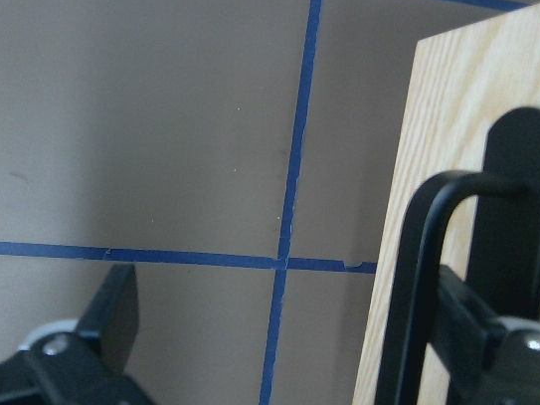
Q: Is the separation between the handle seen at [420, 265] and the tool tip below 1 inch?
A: No.
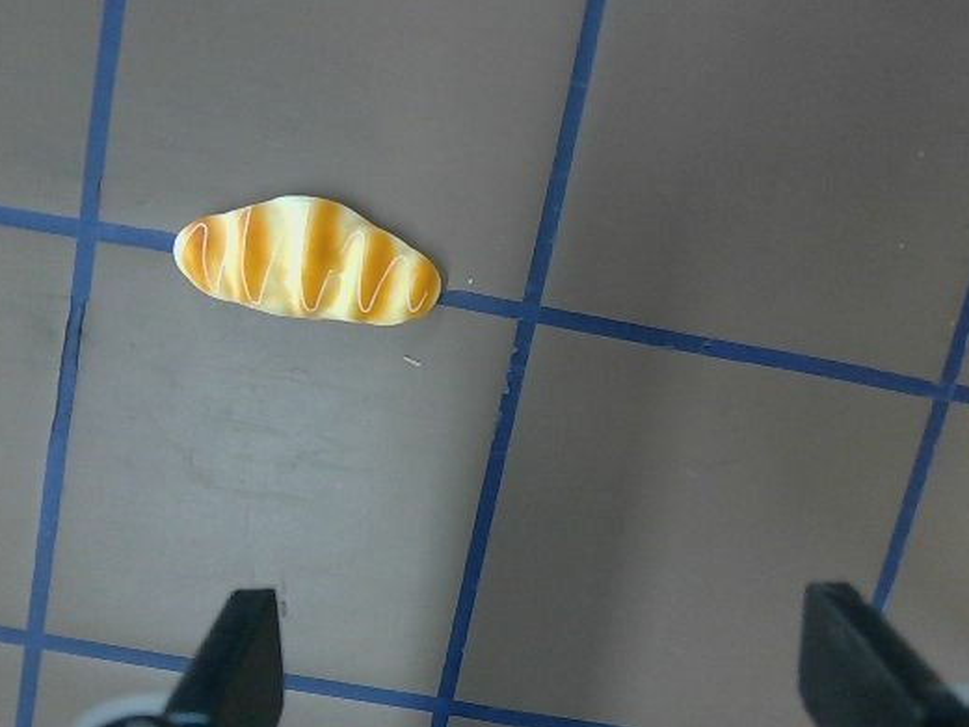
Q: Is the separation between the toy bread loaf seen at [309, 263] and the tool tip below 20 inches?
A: Yes.
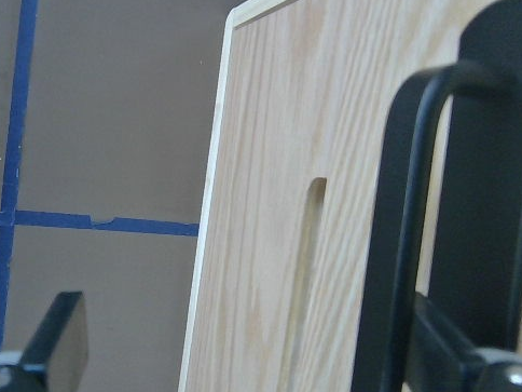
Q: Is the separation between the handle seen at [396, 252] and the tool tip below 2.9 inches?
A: Yes.
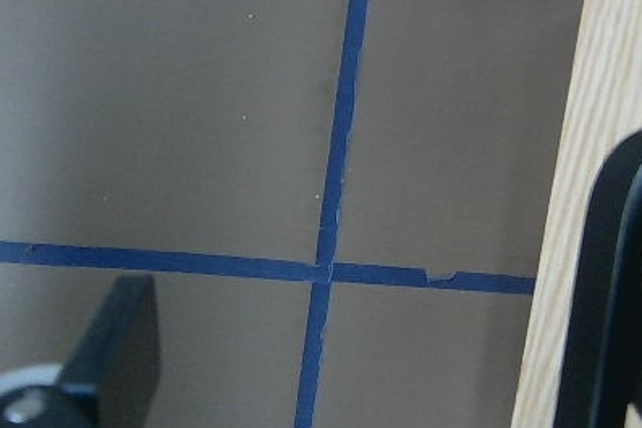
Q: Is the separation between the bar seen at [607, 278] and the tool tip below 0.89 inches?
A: No.
